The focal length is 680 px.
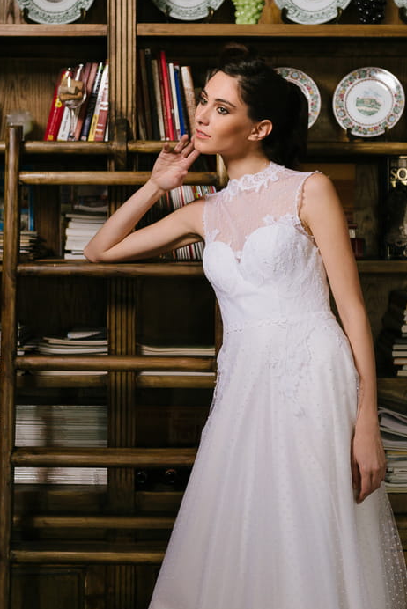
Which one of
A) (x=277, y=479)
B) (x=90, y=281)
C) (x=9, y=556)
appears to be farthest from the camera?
(x=90, y=281)

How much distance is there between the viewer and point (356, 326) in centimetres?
154

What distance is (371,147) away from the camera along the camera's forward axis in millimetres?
2026

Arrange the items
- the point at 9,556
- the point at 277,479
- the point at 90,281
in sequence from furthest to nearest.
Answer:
the point at 90,281
the point at 9,556
the point at 277,479

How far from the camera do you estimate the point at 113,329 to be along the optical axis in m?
2.09

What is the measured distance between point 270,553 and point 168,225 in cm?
85

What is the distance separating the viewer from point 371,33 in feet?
6.72

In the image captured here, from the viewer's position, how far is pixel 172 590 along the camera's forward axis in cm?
163

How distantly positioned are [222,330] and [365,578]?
748 millimetres

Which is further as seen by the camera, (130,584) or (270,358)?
(130,584)

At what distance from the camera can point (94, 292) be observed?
7.71 feet

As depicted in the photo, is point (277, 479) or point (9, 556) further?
point (9, 556)

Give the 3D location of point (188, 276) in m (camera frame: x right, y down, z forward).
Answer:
(-0.04, -0.08, 1.92)

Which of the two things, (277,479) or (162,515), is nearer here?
(277,479)

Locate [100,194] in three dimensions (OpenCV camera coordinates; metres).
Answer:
(-0.34, -0.36, 2.24)

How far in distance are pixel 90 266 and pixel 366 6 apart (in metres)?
1.20

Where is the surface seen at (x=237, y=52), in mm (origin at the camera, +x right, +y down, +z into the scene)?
(88, -651, 1726)

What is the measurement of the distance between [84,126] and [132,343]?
69 centimetres

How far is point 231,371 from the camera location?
1.63 m

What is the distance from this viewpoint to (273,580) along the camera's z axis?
150 cm

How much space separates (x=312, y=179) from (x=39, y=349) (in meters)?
1.04

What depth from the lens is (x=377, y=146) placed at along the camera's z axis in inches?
79.8

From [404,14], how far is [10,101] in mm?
1353
